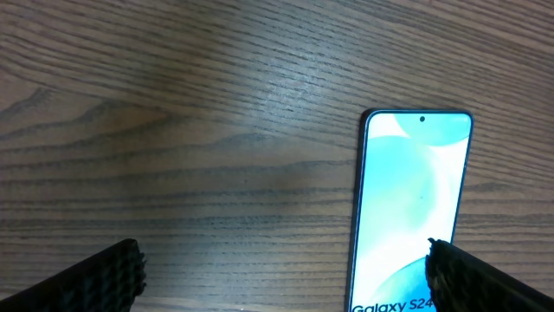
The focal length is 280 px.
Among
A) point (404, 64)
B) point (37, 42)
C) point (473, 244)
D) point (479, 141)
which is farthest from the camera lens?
point (473, 244)

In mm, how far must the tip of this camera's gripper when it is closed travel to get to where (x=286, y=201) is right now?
86

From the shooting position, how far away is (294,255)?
0.191 m

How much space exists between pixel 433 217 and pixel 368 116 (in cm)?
8.7

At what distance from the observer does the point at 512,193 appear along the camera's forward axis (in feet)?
0.688

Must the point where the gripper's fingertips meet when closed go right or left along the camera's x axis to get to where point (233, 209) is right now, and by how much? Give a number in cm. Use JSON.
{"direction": "left", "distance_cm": 2.7}

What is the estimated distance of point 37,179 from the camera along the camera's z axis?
0.154 meters

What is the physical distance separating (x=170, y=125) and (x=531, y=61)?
0.236 metres

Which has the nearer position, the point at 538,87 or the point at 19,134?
the point at 19,134

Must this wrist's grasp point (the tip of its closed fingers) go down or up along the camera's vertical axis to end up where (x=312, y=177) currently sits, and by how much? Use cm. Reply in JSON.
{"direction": "up", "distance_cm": 2.1}

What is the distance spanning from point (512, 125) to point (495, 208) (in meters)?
0.063

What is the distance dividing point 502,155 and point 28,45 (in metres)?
0.298

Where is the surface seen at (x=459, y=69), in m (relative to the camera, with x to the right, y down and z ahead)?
(0.117, -0.056, 0.179)

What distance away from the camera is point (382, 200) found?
18.2cm

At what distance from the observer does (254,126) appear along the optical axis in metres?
0.167

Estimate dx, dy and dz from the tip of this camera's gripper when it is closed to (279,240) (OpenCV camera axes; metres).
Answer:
(0.002, 0.022, 0.091)

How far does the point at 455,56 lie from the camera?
0.580 ft

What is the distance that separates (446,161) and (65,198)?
0.763ft

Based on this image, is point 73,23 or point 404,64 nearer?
point 73,23

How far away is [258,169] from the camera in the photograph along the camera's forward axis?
0.173m

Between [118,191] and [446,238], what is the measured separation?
0.715ft

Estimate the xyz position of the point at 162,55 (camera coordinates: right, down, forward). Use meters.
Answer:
(-0.062, -0.054, 0.150)

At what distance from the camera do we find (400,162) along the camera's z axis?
0.581 feet

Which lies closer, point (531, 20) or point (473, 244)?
point (531, 20)

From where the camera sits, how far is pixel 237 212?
0.582 ft

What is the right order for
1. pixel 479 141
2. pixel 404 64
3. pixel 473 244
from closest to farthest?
pixel 404 64 → pixel 479 141 → pixel 473 244

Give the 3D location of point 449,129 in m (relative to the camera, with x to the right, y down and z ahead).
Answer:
(0.109, -0.017, 0.177)
